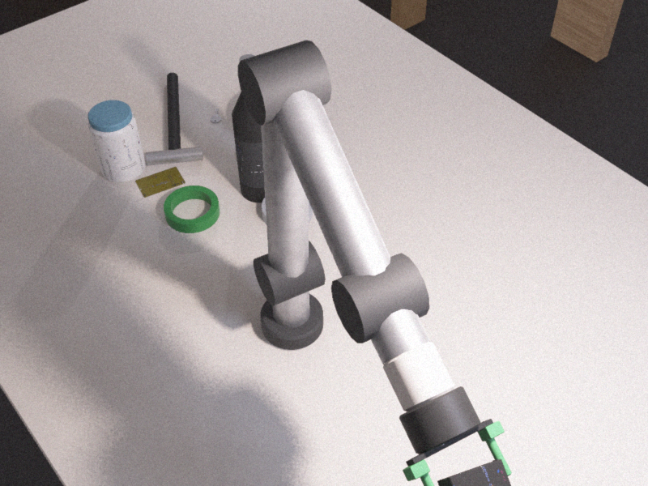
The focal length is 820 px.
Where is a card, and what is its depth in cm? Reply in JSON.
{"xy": [159, 181], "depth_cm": 160.9}
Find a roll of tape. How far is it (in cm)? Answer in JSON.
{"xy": [193, 223], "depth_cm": 150.3}
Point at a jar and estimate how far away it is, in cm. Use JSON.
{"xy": [116, 140], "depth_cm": 152.7}
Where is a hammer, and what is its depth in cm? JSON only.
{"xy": [173, 132], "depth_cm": 167.0}
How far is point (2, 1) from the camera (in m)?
3.48
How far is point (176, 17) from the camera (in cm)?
199.2
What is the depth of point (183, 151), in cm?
163.0
